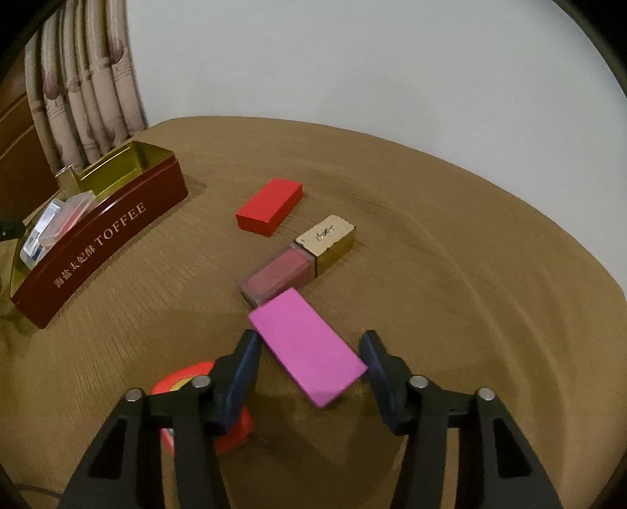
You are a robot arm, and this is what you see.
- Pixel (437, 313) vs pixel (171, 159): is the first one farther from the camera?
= nope
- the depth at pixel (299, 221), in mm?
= 215
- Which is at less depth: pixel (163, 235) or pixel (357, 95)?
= pixel (163, 235)
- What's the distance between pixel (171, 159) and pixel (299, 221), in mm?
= 155
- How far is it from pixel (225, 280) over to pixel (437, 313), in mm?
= 157
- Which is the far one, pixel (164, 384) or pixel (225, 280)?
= pixel (225, 280)
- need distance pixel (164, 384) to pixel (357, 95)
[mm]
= 396
